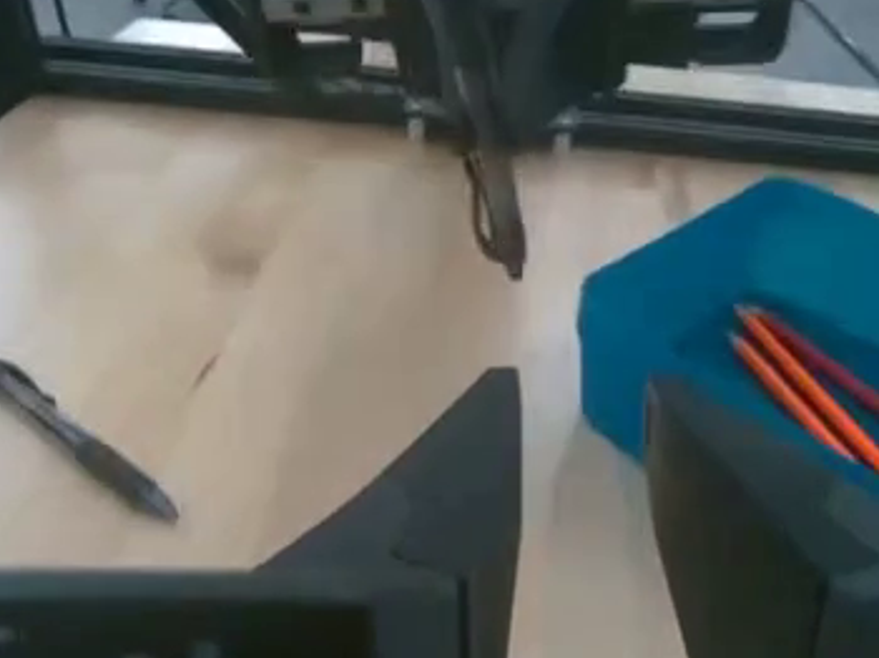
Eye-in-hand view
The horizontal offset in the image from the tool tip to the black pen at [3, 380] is 23.0cm to the left.
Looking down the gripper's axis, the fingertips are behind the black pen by 22.3cm.
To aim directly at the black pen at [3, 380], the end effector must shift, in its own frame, down.
